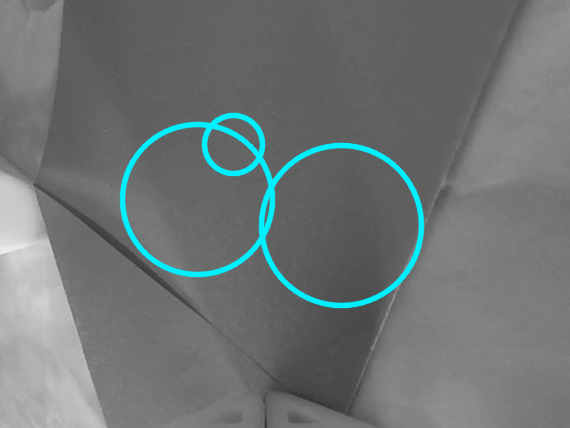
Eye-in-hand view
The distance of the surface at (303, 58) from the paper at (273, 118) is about 0.011 m.
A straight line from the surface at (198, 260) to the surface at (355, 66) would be 0.049 m long.
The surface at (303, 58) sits 0.078 m from the camera.
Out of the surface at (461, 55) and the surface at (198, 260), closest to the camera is the surface at (461, 55).
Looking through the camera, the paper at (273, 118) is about 0.083 m away.
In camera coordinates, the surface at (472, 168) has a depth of 0.066 m.
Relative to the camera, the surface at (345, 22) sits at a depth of 0.074 m.
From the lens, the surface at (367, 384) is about 0.080 m away.
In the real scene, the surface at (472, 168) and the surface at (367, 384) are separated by 0.039 m, point to point.
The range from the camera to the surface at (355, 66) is 0.074 m.
